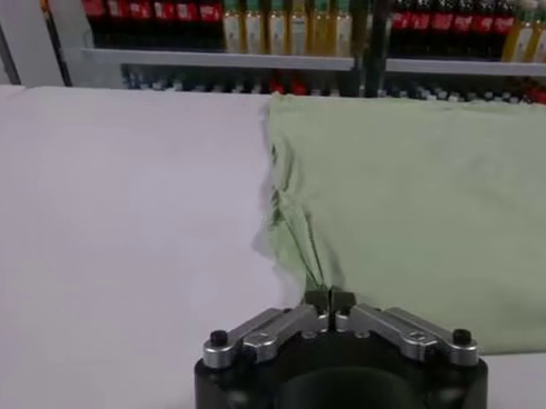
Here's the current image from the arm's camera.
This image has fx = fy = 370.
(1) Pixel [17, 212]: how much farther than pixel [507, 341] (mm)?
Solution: Around 116mm.
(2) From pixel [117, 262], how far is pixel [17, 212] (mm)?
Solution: Around 128mm.
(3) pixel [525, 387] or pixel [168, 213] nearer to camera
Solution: Pixel [525, 387].
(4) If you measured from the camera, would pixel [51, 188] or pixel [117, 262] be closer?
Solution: Pixel [117, 262].
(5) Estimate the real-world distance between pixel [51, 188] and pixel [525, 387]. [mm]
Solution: Around 451mm.
